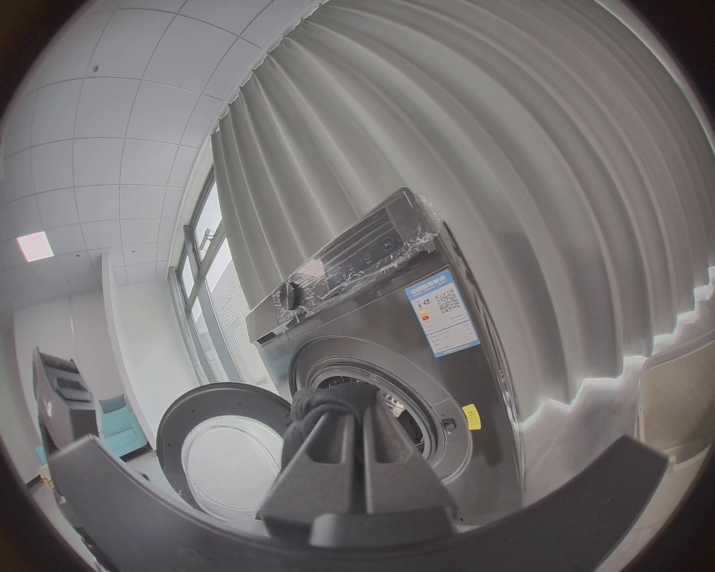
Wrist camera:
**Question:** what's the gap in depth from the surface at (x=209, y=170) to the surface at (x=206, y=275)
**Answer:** 48.5 cm farther.

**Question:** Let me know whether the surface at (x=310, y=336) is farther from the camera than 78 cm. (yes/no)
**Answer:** no

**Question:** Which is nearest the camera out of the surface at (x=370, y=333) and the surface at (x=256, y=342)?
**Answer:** The surface at (x=370, y=333) is nearer.

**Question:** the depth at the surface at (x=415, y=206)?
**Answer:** Estimated at 24.0 cm.

